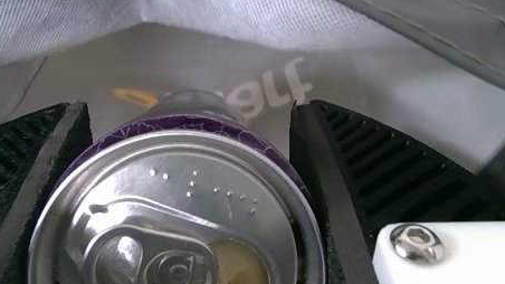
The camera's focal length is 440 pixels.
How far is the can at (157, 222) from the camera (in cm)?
7.9
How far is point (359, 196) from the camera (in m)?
0.081
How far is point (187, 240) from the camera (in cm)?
7.5
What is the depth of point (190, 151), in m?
0.082
